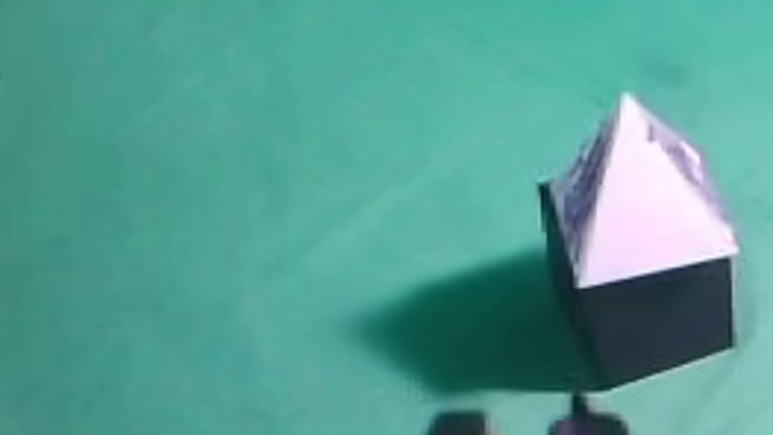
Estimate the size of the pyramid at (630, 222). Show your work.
Physical size ≈ 9.5 cm
Opposite edges: (595, 135), (686, 361)
Size in the image = √((686 - 595)² + (361 - 135)²) = 244 px
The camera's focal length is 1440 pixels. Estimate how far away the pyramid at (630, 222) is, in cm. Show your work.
Depth = focal length · physical size / size in the image = 1440 · 9.5 / 244 = 56.1 cm
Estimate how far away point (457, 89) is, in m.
0.72
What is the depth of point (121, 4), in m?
0.84
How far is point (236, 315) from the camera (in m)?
0.61
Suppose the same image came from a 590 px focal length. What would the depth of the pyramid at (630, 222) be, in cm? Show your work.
Depth = focal length · physical size / size in the image = 590 · 9.5 / 244 = 23.0 cm
